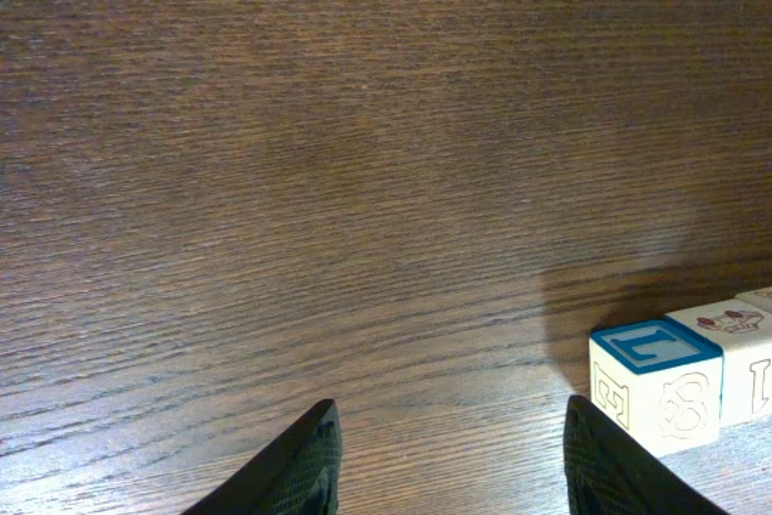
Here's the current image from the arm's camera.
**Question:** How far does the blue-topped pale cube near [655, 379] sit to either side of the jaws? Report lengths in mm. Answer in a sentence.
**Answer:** Compared with the fingertips, the blue-topped pale cube near [655, 379] sits off to the side by 60 mm right.

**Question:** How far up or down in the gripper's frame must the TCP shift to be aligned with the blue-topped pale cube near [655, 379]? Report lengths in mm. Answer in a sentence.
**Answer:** The up/down move of the end effector in its own frame that lines it up with the blue-topped pale cube near [655, 379] is 20 mm down.

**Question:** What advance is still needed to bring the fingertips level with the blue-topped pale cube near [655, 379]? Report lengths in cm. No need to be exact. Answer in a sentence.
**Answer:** In the pointing direction, the distance still to close between the jaws and the blue-topped pale cube near [655, 379] is 4 cm.

